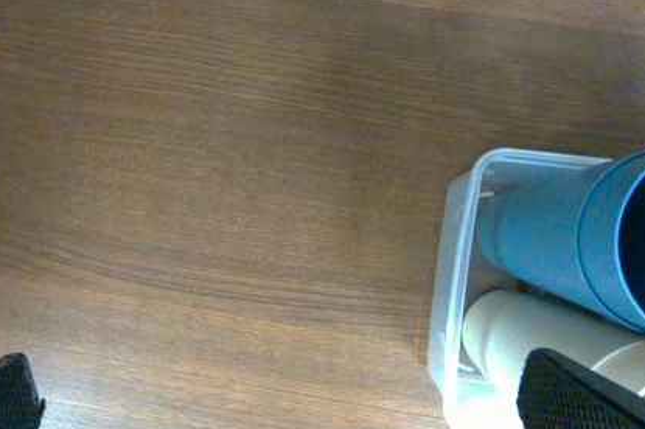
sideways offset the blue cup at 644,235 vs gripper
right by 20.4 cm
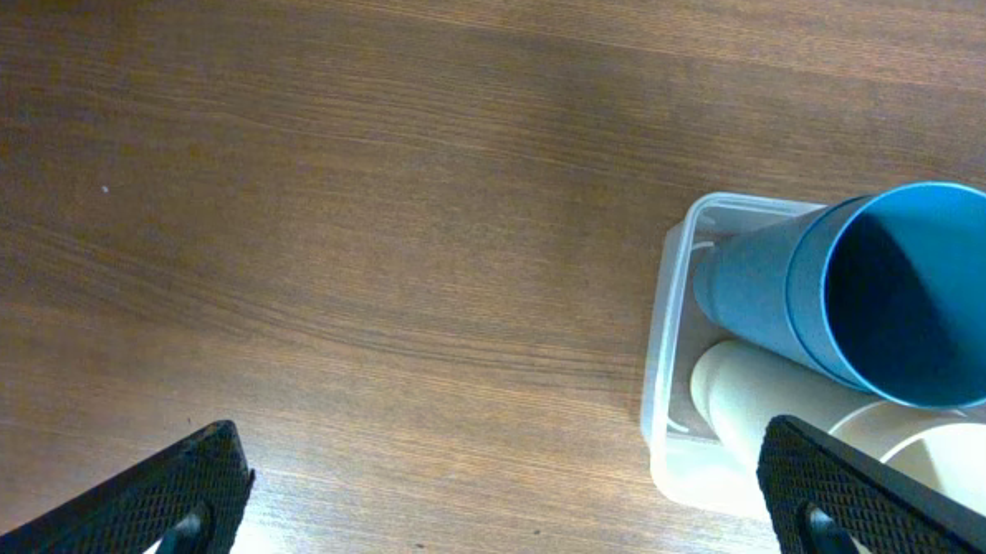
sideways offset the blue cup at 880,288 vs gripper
right by 20.4 cm
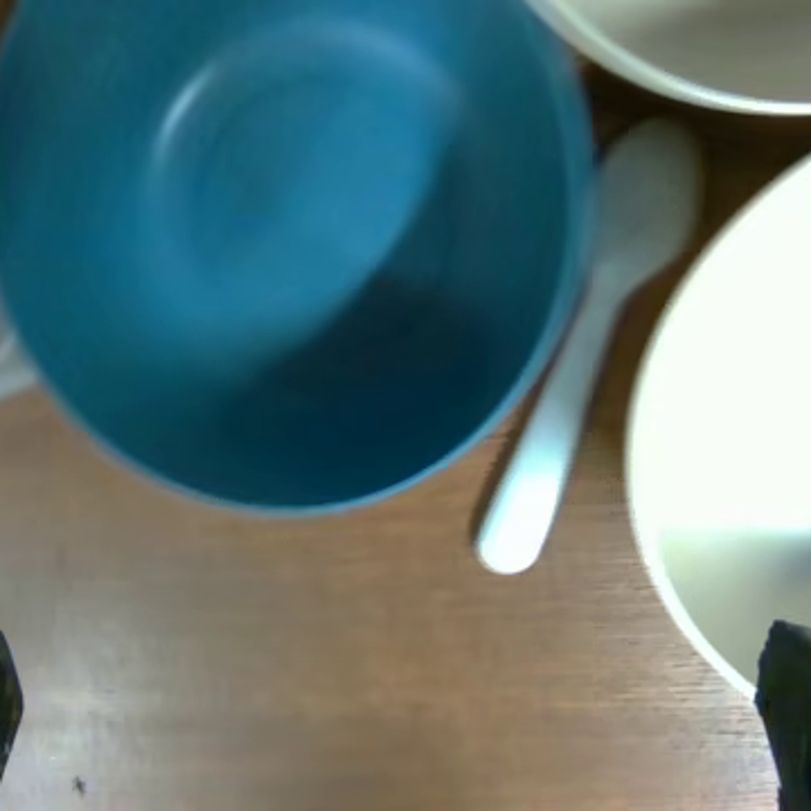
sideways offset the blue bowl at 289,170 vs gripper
left by 2.9 cm
